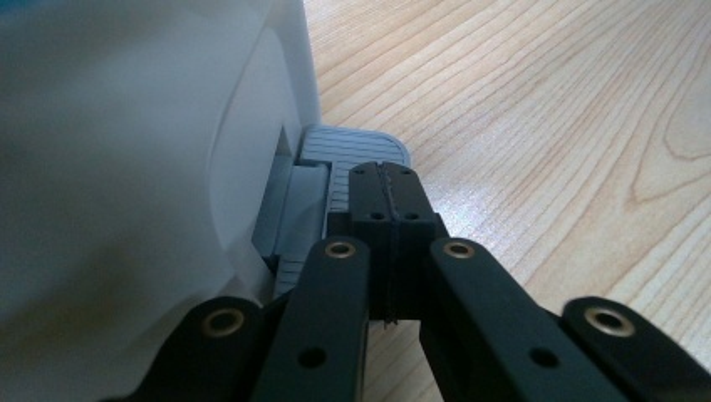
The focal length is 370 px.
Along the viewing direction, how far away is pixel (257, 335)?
57 mm
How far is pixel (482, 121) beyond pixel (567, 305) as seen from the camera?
87 mm
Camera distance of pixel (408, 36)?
184 mm
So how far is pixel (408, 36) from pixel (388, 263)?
143 mm
